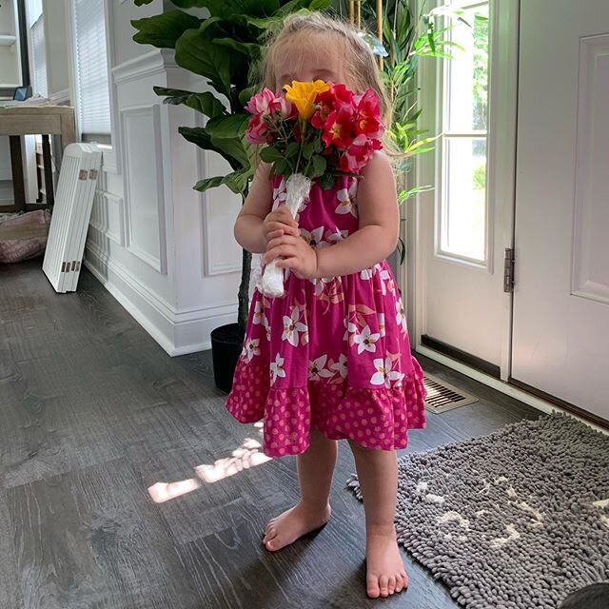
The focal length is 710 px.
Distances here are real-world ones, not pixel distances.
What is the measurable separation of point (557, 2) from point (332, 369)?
1151 millimetres

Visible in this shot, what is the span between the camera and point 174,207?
2.42m

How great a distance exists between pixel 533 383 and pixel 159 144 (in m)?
1.49

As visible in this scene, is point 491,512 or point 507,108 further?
point 507,108

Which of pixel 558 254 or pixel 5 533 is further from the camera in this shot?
pixel 558 254

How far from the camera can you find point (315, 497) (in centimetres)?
138

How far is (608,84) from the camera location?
1618 millimetres

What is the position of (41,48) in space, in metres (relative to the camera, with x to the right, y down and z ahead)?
(-1.88, -1.83, 5.06)

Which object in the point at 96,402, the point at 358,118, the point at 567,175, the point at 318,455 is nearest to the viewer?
the point at 358,118

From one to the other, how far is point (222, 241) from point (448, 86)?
92 centimetres

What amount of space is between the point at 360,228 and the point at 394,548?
58 centimetres

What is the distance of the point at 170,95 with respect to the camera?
200cm

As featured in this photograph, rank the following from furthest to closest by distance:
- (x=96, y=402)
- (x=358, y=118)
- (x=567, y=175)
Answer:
(x=96, y=402), (x=567, y=175), (x=358, y=118)

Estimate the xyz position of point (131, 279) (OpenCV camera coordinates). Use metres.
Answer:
(-0.75, -0.11, 3.07)

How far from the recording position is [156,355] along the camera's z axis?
2.47m

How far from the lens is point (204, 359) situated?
2.44 meters

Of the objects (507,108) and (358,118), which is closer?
(358,118)

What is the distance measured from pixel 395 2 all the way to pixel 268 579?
1.76 meters

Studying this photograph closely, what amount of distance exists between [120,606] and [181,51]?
1.29 m

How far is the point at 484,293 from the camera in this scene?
210 centimetres

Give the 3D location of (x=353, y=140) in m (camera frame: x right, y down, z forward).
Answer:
(0.07, -0.25, 1.06)

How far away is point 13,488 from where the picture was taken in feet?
5.22

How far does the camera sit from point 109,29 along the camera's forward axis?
297cm
